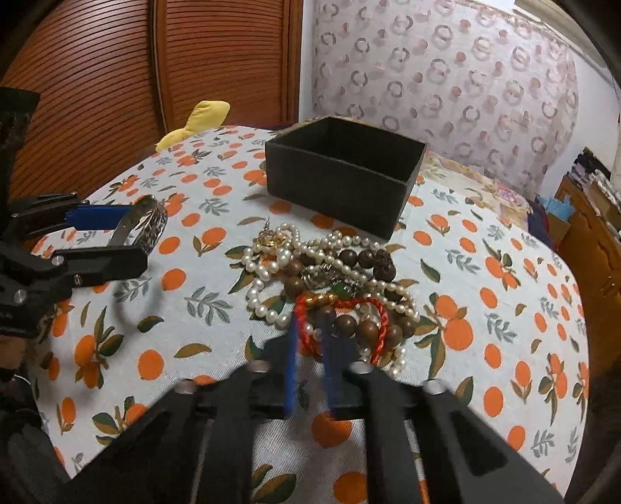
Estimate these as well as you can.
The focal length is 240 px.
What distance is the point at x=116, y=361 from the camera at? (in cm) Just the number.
11.2

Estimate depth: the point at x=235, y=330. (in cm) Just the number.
13.9

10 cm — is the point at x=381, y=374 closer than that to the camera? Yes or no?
Yes.

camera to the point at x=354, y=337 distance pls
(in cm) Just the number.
13.2

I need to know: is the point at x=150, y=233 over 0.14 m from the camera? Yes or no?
No.

